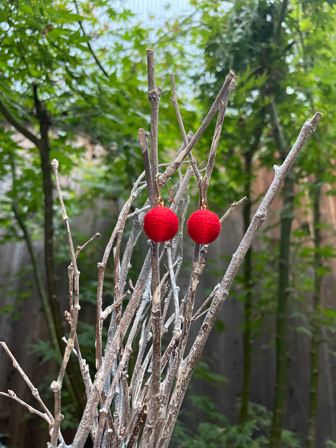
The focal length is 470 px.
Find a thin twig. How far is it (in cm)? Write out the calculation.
Location: (73, 317)
Edges: (55, 447), (57, 161)
Apparent size = √((57 − 55)² + (447 − 161)²) = 286 px
Actual size ≈ 16.0 cm
Distance from the camera = focal length × actual size / apparent size = 470 × 16.0 / 286 = 26.3 cm
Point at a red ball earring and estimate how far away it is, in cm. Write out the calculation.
Location: (161, 222)
Edges: (157, 179), (161, 242)
Apparent size = √((161 − 157)² + (242 − 179)²) = 63 px
Actual size ≈ 3.5 cm
Distance from the camera = focal length × actual size / apparent size = 470 × 3.5 / 63 = 26.1 cm
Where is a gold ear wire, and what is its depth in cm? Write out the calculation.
Location: (159, 192)
Edges: (157, 173), (161, 206)
Apparent size = √((161 − 157)² + (206 − 173)²) = 33 px
Actual size ≈ 2.1 cm
Distance from the camera = focal length × actual size / apparent size = 470 × 2.1 / 33 = 29.9 cm
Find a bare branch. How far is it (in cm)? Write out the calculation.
Location: (229, 281)
Edges: (157, 444), (316, 112)
Apparent size = √((316 − 157)² + (444 − 112)²) = 368 px
Actual size ≈ 23.8 cm
Distance from the camera = focal length × actual size / apparent size = 470 × 23.8 / 368 = 30.4 cm
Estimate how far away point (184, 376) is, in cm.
29.6
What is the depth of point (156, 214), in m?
0.26
